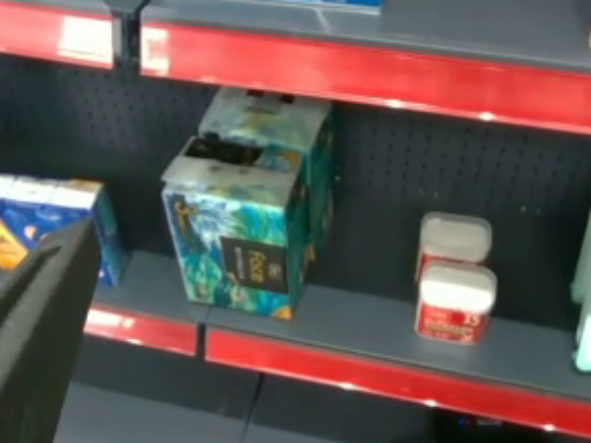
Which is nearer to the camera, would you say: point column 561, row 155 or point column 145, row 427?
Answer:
Point column 561, row 155.
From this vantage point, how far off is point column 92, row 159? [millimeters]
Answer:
Roughly 958 millimeters.
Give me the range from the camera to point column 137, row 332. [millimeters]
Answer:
Roughly 791 millimeters.
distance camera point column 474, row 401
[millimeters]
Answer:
Roughly 736 millimeters.
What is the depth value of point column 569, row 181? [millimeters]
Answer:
Roughly 863 millimeters.
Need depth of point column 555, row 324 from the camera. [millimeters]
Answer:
Roughly 788 millimeters.
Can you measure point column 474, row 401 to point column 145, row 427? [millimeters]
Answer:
Roughly 538 millimeters.
